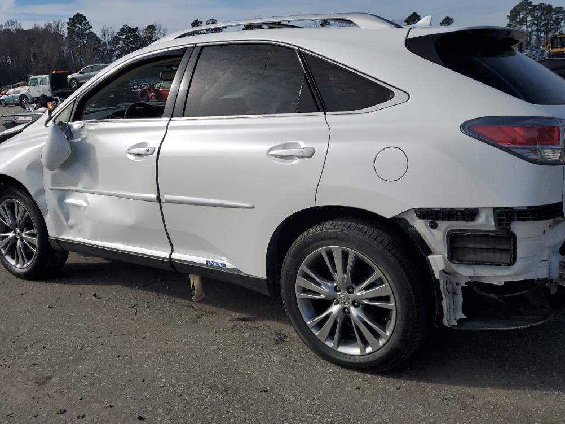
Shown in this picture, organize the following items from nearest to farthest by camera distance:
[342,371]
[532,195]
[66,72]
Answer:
1. [532,195]
2. [342,371]
3. [66,72]

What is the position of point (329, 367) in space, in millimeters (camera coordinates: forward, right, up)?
(3177, 265, -873)

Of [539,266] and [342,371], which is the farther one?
[342,371]

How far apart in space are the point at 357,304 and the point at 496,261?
0.76m

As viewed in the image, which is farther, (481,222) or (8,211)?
(8,211)

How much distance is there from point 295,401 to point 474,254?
1.15 m

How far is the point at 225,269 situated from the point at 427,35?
179cm

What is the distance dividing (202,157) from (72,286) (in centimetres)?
194

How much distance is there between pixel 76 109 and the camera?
418 cm

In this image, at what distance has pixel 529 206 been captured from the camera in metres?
2.54

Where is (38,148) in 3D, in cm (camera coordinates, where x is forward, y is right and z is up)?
(431, -190, 49)

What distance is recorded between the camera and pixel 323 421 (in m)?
2.68

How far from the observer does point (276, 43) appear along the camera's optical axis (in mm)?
3321

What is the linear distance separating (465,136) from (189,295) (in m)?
2.51

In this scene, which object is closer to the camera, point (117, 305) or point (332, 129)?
point (332, 129)

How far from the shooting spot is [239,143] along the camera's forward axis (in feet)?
10.6

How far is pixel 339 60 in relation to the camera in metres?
3.05

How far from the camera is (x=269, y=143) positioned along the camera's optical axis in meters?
3.11

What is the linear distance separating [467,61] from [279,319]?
2.04 meters

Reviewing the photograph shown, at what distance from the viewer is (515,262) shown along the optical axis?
261 centimetres

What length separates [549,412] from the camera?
269 cm

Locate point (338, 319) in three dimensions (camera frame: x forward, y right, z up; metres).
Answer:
(3.09, 0.31, -0.59)

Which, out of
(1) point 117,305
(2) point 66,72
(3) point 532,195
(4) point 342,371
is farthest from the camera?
(2) point 66,72
